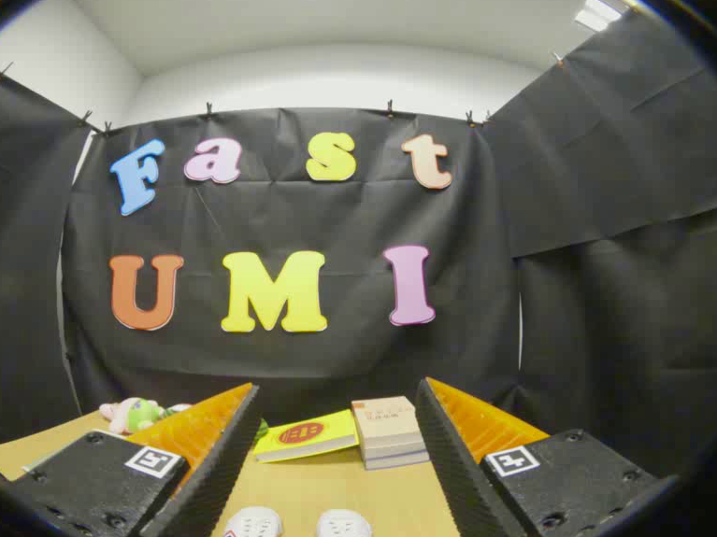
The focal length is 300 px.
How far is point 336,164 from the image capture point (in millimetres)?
1003

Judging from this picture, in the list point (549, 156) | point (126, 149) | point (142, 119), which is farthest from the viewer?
point (142, 119)

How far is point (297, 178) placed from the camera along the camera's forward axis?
981mm

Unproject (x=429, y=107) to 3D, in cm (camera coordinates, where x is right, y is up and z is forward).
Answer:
(32.9, 81.6, 113.3)

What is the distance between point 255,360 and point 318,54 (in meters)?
1.763

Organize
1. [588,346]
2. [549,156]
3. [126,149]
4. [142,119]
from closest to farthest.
[588,346] → [549,156] → [126,149] → [142,119]

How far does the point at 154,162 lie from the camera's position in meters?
0.897

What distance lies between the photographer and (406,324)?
3.104 feet

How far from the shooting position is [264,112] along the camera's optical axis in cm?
100.1

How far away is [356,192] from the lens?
100.2 cm

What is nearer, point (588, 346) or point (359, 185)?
point (588, 346)

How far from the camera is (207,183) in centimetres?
93.4

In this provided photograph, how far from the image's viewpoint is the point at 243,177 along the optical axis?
958 millimetres

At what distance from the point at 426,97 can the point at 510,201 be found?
756 mm

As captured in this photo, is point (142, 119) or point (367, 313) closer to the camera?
point (367, 313)

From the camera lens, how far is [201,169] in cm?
93.0

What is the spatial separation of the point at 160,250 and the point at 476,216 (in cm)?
111.1

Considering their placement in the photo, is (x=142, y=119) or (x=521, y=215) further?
(x=142, y=119)

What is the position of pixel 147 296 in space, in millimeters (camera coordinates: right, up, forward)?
(-713, -112, 835)

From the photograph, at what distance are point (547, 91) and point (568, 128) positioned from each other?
189 millimetres

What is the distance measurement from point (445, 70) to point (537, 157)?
970mm

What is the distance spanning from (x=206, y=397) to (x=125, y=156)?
3.695 feet

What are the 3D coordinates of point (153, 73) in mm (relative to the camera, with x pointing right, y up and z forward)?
(-1314, 1487, 1179)
